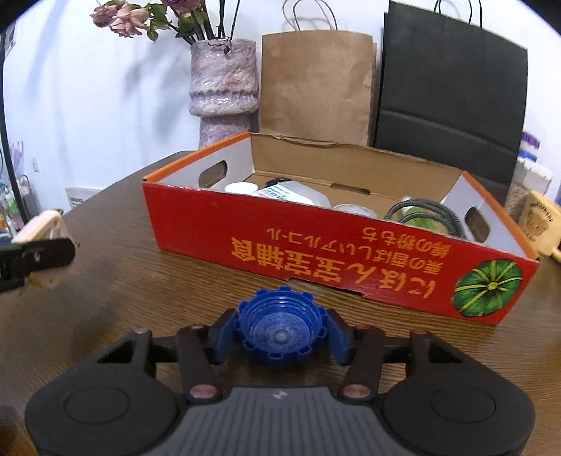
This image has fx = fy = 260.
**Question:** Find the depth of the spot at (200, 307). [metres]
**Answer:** around 0.180 m

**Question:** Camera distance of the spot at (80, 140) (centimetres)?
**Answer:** around 68.1 cm

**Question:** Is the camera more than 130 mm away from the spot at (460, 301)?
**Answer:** yes

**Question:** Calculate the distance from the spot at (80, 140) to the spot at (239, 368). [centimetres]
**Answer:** around 102.8 cm

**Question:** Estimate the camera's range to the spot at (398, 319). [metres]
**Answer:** around 0.174 m

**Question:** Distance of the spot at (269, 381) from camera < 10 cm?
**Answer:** no

